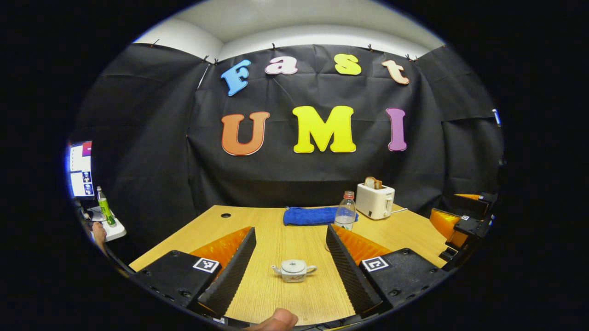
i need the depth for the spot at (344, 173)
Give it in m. Depth: 0.769 metres.
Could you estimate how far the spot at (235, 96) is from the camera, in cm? The spot at (235, 96) sits about 82.2 centimetres away.
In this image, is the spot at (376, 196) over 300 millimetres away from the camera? yes
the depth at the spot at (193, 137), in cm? That's 78.3 centimetres.
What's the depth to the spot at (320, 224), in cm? About 59.7 centimetres.
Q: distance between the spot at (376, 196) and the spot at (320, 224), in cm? Roughly 28.5 centimetres.
